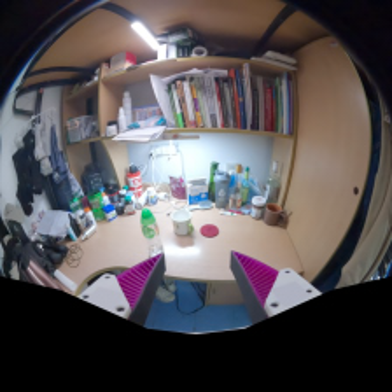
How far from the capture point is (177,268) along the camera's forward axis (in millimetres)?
540

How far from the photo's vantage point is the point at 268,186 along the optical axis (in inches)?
31.33

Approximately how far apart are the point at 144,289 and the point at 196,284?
1.331 metres

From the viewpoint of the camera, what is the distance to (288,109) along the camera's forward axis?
52.2 cm

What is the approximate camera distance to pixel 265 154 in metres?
1.006

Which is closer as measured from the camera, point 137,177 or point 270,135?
point 270,135

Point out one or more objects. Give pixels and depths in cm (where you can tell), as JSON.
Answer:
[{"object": "bookshelf", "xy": [228, 102], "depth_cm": 58.8}, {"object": "light wooden corner desk", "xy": [193, 251], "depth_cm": 62.3}, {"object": "strip light", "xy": [144, 32]}, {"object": "green bottle", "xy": [147, 223], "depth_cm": 48.9}, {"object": "white cup", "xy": [182, 224], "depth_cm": 67.2}]

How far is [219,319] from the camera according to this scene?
0.859 metres

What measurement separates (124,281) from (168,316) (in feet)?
3.929

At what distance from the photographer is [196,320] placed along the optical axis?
2.814 ft

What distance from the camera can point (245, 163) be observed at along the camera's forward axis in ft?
3.460

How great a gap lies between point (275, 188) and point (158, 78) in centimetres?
85.6

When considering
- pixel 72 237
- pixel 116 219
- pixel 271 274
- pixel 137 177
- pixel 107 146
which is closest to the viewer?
pixel 271 274

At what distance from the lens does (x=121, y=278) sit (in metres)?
0.093

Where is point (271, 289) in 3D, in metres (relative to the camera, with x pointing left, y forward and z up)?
(-0.050, 0.076, -0.062)

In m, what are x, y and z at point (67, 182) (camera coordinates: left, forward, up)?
(0.863, 0.743, 0.083)

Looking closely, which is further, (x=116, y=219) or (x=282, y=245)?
(x=116, y=219)

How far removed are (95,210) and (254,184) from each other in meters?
0.954
